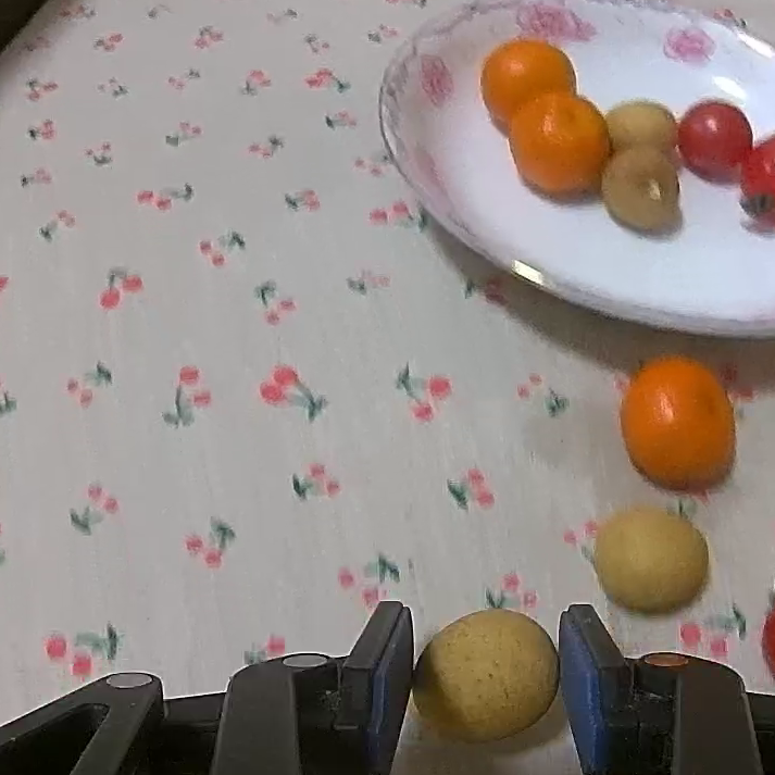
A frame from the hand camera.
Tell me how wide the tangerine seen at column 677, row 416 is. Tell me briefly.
Probably around 31 millimetres.
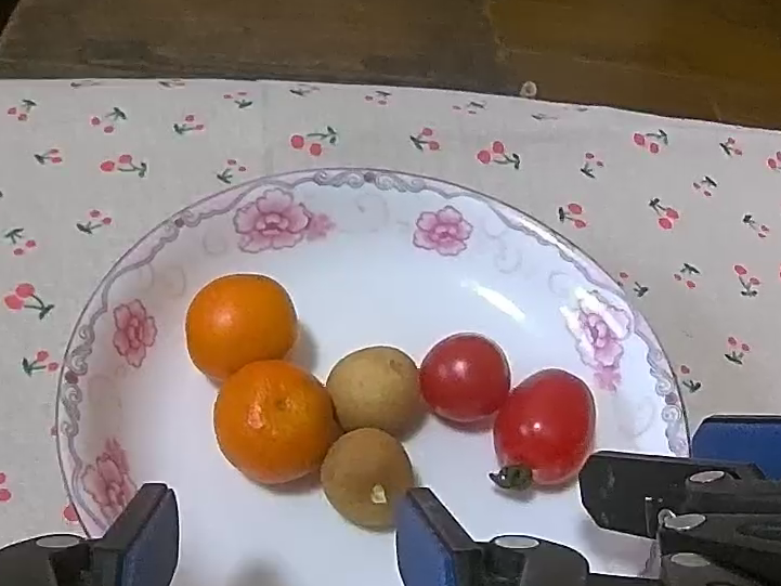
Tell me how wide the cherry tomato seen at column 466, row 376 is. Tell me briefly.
Probably around 28 millimetres.
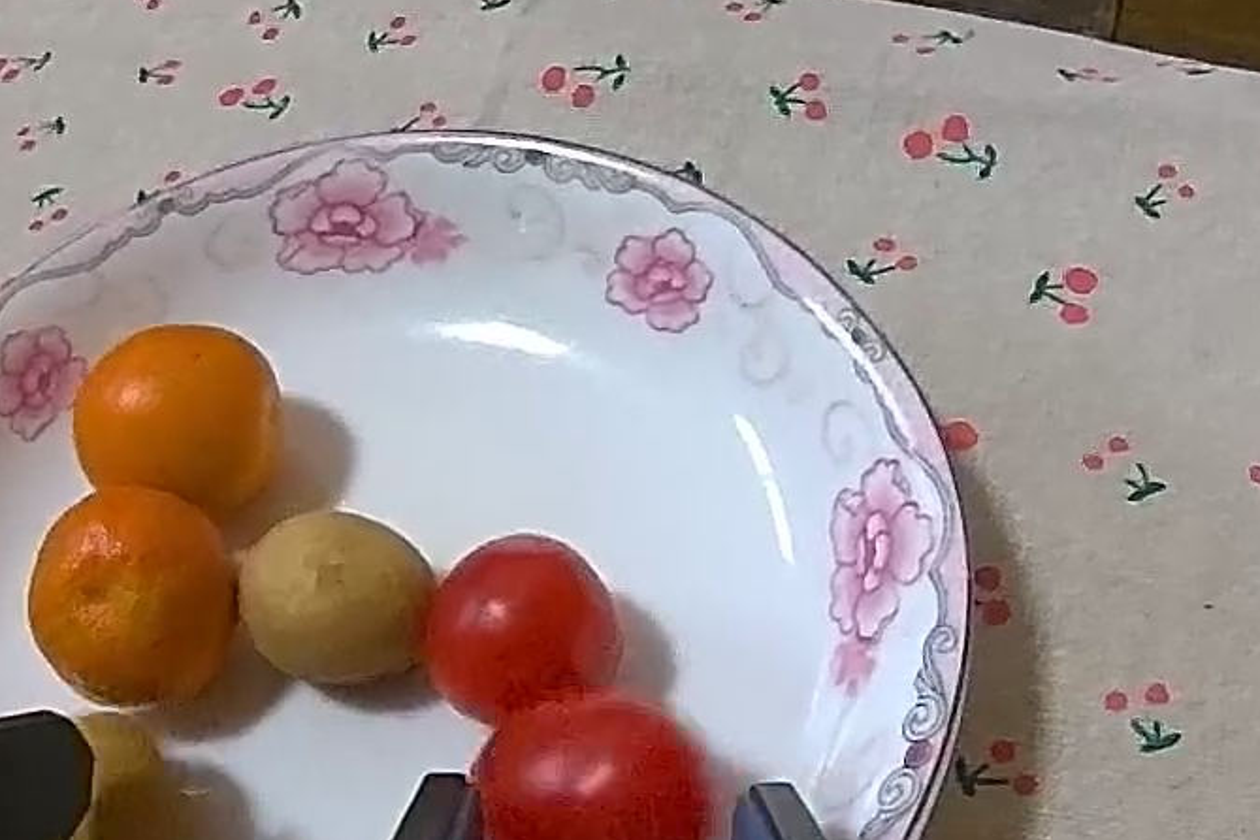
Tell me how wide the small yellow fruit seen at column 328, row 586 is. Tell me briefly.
Probably around 28 millimetres.
